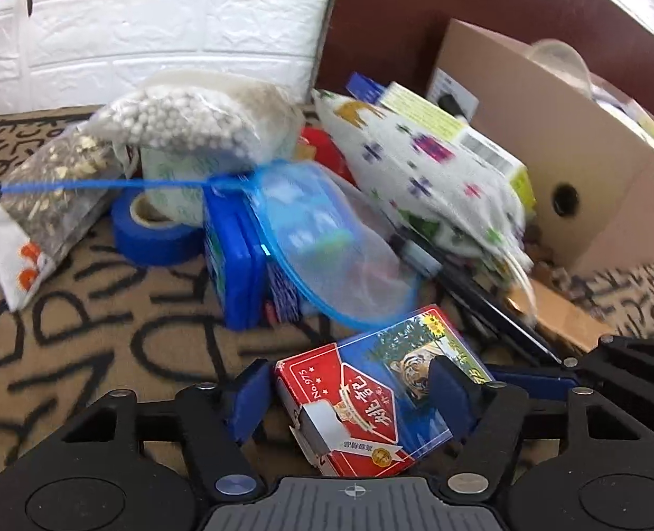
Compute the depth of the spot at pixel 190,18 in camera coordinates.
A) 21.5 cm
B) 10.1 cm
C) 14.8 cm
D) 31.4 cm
D
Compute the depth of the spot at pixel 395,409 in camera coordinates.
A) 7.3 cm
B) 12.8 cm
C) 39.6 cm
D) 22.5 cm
B
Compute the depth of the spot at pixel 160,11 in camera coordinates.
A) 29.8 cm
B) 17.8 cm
A
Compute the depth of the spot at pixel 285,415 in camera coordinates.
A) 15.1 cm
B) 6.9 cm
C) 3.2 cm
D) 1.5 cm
A
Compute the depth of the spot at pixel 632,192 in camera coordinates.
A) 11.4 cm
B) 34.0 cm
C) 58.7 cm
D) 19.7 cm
D
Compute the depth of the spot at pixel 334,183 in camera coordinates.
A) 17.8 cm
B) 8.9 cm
A
